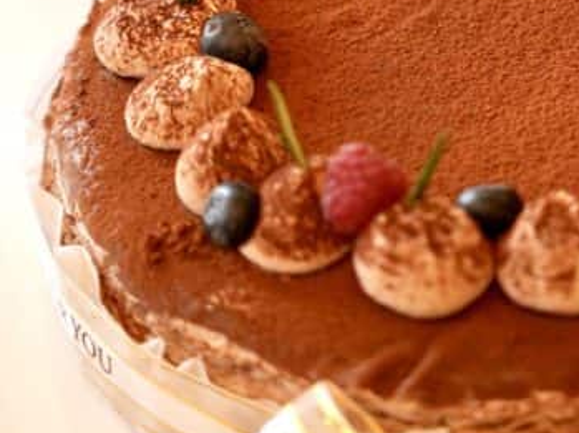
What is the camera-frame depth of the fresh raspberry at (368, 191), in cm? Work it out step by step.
Opposite edges: (326, 223), (397, 164)
True span across the line of sight ≈ 2.1 cm
Apparent span = √((397 - 326)² + (223 - 164)²) = 92 px
Focal length ≈ 2900 px
Depth = focal length × true span / apparent span = 2900 × 2.1 / 92 = 66.2 cm
